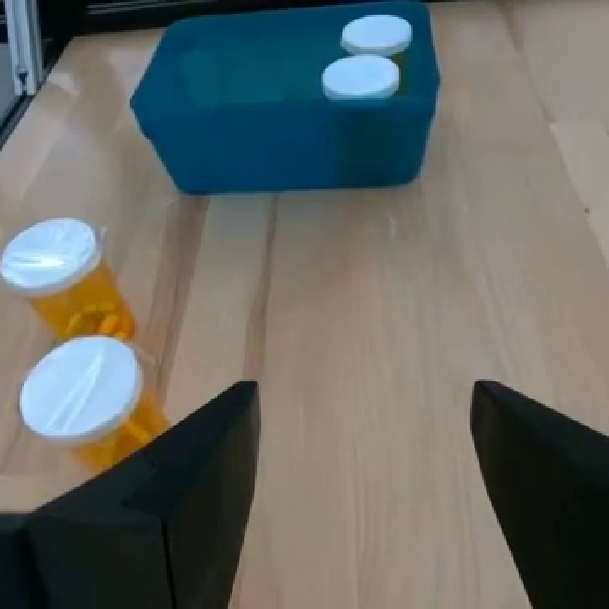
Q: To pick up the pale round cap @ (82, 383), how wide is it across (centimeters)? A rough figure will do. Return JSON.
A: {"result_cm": 4}
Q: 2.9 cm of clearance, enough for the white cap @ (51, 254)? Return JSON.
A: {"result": false}
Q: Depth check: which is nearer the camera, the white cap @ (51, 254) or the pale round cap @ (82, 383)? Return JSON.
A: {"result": "pale round cap"}
